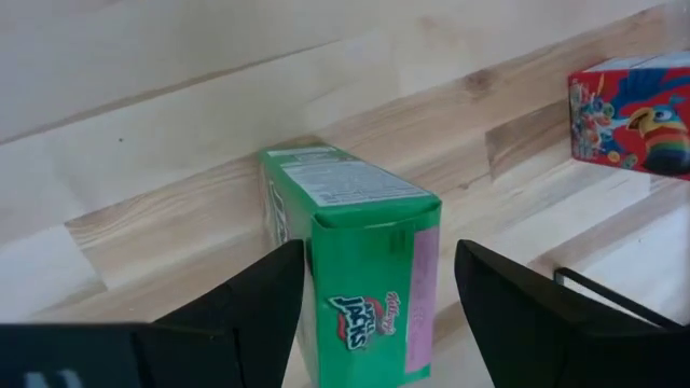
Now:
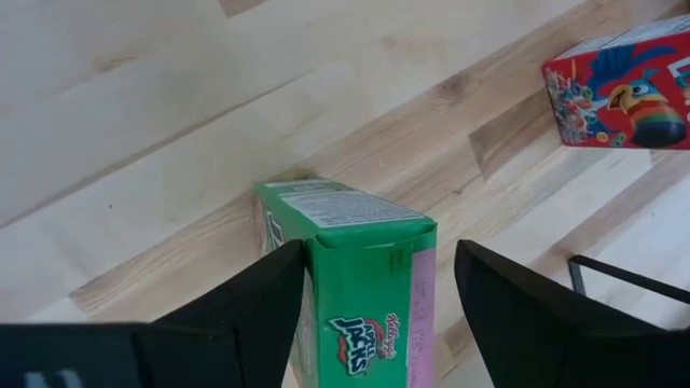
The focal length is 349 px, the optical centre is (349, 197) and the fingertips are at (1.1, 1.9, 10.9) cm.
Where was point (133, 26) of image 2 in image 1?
out of view
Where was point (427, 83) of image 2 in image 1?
[457, 72]
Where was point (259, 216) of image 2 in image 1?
[262, 180]
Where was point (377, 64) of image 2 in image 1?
[412, 44]
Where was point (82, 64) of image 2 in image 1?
out of view
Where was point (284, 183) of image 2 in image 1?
[289, 151]
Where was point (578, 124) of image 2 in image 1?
[592, 140]
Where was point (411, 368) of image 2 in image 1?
[410, 343]
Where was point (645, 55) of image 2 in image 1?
[675, 81]
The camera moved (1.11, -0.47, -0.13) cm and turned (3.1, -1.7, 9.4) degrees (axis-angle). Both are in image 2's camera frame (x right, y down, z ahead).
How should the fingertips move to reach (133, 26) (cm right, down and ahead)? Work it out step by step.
Match in image 1: out of view, so can't triangulate
Depth ≈ 17.0 cm
Right of the camera ≈ -10.7 cm
Down from the camera ≈ -8.4 cm
Offset = (right, down, depth) - fingertips = (-10.7, -8.4, 17.0) - (1.1, 1.9, 10.9) = (-11.8, -10.3, 6.1) cm
Between the fingers? no
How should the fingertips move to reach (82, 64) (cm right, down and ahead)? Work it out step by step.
Match in image 1: out of view, so can't triangulate
Depth ≈ 16.5 cm
Right of the camera ≈ -12.8 cm
Down from the camera ≈ -6.4 cm
Offset = (right, down, depth) - fingertips = (-12.8, -6.4, 16.5) - (1.1, 1.9, 10.9) = (-13.9, -8.3, 5.6) cm
Between the fingers? no
